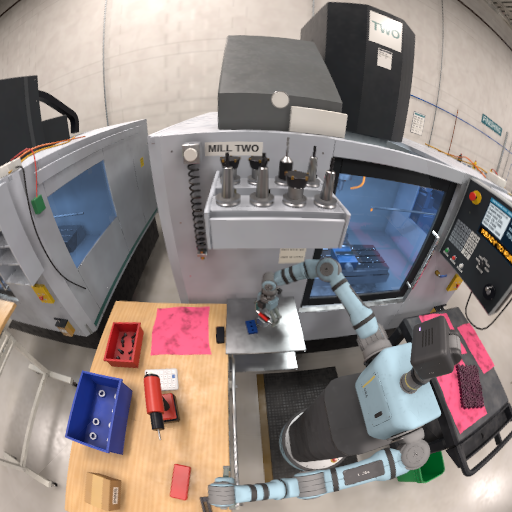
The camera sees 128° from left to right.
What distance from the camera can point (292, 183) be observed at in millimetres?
521

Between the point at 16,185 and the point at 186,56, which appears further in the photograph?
the point at 186,56

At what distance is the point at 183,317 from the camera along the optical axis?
3.532 feet

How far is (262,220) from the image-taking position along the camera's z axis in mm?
537

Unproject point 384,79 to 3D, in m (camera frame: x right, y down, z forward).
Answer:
(0.683, -0.939, 0.822)

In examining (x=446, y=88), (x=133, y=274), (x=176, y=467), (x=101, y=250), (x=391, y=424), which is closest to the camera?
(x=391, y=424)

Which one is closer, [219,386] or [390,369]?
[390,369]

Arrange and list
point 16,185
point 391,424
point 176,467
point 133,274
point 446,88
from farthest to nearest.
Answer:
point 446,88 > point 133,274 > point 16,185 > point 176,467 > point 391,424

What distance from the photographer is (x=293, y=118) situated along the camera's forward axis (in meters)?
0.709

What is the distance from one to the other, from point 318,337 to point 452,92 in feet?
17.555

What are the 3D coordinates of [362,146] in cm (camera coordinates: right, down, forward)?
(40.1, -41.3, 72.9)

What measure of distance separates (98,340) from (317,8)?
16.727 feet

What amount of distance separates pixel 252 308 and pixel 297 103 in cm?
94.3

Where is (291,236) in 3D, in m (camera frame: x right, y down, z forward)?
(0.089, -0.049, 0.570)

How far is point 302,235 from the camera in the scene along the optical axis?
57.0 cm

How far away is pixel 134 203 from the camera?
2214 mm

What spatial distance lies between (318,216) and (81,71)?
15.091 feet

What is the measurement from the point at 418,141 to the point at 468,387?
4.396 meters

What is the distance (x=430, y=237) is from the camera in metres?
1.065

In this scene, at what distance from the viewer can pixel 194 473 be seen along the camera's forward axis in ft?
1.695

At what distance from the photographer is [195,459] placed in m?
0.562

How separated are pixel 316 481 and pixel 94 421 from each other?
834 millimetres

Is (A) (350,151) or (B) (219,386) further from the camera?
(B) (219,386)
